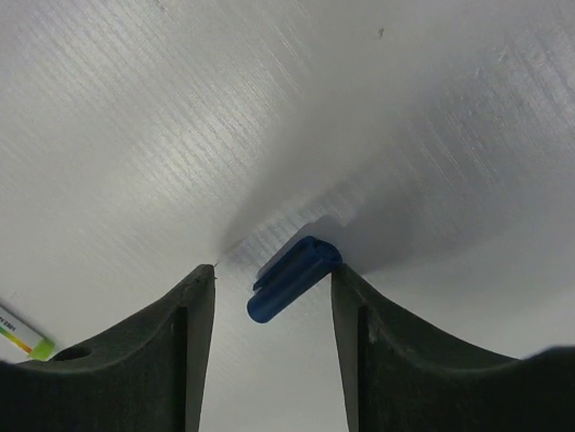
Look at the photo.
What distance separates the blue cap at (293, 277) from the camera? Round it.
Approximately 14 cm.
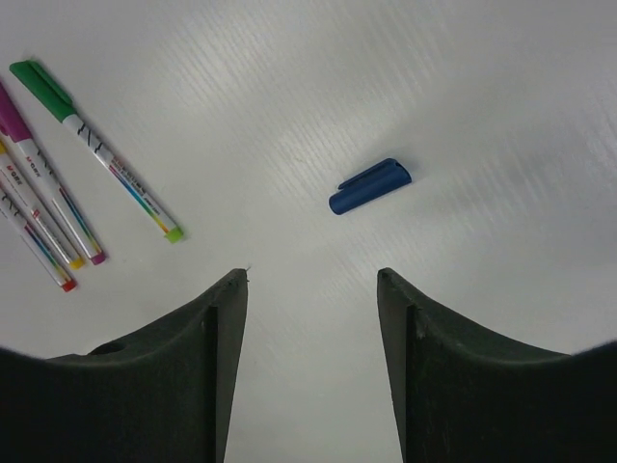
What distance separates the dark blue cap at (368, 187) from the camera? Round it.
Approximately 18 cm.
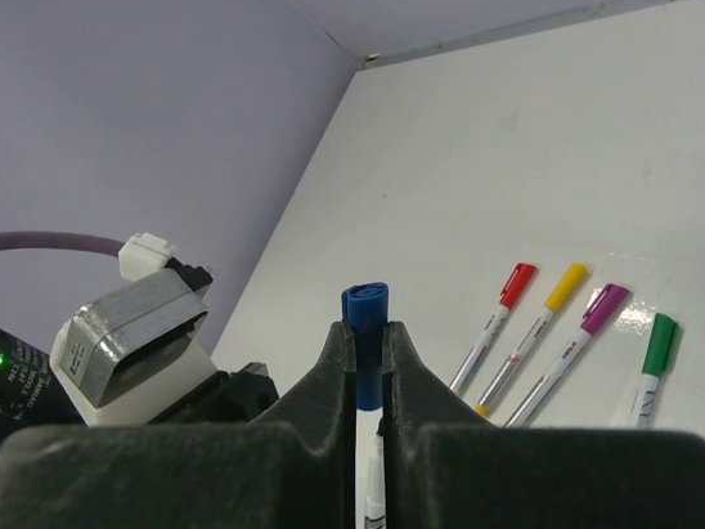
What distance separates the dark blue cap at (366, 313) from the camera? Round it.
Approximately 14 cm.
